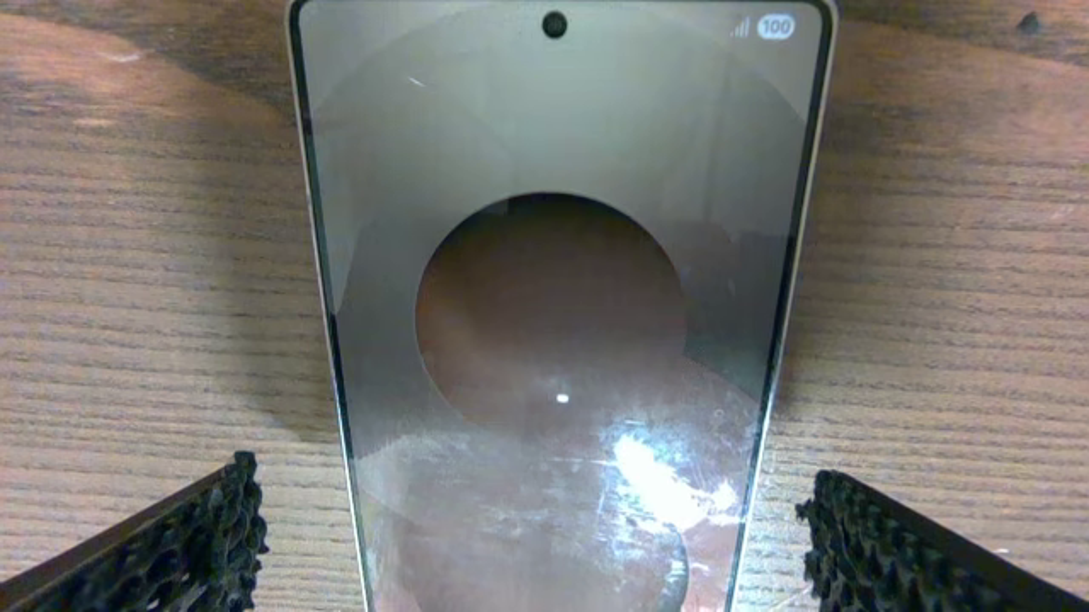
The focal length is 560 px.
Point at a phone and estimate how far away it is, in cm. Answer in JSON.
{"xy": [562, 145], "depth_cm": 8.5}
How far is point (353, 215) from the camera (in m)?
0.088
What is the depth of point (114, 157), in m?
0.093
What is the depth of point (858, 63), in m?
0.087
